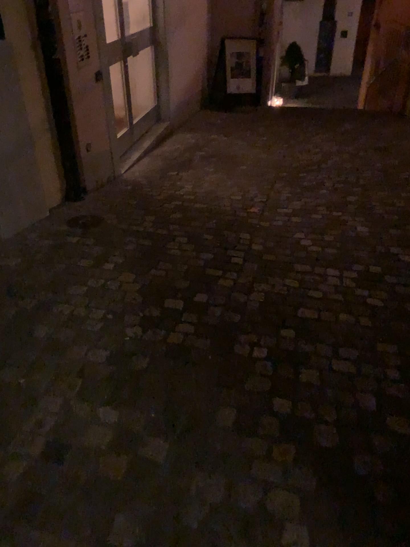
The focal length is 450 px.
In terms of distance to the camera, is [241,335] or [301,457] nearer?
[301,457]

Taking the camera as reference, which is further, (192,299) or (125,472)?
(192,299)

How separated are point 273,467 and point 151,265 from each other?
1.49 meters

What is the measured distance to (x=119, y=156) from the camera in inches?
175

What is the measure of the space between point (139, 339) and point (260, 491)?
0.86 meters

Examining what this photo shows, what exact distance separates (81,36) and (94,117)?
1.97ft

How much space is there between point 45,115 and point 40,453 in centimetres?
248

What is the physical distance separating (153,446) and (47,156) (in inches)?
96.4

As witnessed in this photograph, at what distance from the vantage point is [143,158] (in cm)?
499

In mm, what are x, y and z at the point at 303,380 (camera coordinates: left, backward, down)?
(-399, -1812, 454)

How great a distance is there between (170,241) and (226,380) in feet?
4.55

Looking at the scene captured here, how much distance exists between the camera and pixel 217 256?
2.82 metres

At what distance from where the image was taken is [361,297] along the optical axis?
95.4 inches

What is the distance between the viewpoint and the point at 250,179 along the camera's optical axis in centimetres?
441

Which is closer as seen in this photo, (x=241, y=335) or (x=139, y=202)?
(x=241, y=335)

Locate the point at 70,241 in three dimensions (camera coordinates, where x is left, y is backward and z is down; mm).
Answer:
(864, -2908, -169)

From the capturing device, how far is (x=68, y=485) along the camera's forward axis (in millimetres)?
1329

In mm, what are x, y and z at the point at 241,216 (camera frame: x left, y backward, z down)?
(-290, -3506, -403)

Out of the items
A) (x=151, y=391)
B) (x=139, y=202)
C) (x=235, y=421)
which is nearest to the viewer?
(x=235, y=421)

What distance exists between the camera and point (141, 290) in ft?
7.81

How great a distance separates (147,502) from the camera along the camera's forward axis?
1312mm

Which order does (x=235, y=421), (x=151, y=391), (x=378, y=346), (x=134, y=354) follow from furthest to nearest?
(x=378, y=346) > (x=134, y=354) > (x=151, y=391) > (x=235, y=421)

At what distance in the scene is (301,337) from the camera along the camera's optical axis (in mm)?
2076
